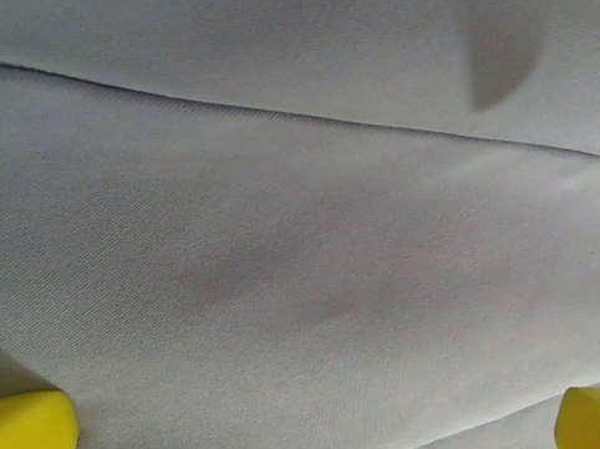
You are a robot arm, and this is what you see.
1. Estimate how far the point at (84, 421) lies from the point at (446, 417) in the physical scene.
The point at (84, 421) lies at a distance from the point at (446, 417) of about 0.099 m.
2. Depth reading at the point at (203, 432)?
The camera sees the point at (203, 432) at a depth of 0.108 m.
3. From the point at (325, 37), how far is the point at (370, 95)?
In the real scene, the point at (325, 37) and the point at (370, 95) are separated by 0.014 m, point to point.
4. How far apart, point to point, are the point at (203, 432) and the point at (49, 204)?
The straight-line distance between the point at (203, 432) and the point at (49, 204) is 0.061 m.
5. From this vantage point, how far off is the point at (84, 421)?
The scene depth at the point at (84, 421) is 0.096 m.
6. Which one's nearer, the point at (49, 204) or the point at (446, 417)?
Between the point at (49, 204) and the point at (446, 417), the one closer to the camera is the point at (49, 204).
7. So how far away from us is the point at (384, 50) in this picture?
From where the picture was taken, the point at (384, 50) is about 0.090 m away.
